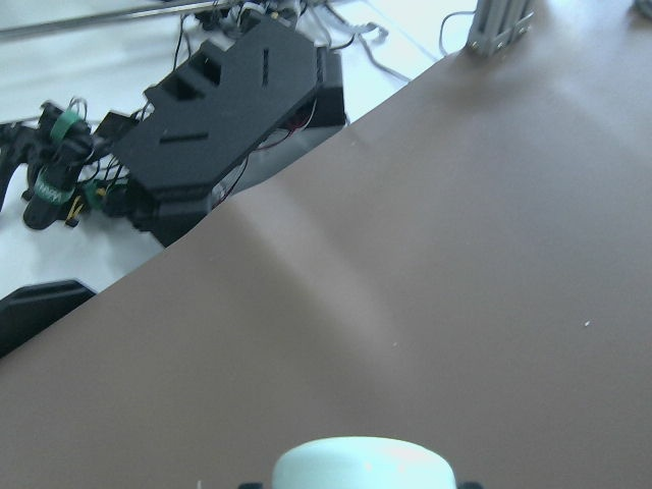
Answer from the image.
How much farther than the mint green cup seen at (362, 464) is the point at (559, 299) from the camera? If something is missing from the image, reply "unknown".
28.0 centimetres
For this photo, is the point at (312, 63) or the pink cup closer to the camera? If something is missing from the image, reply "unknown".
unknown
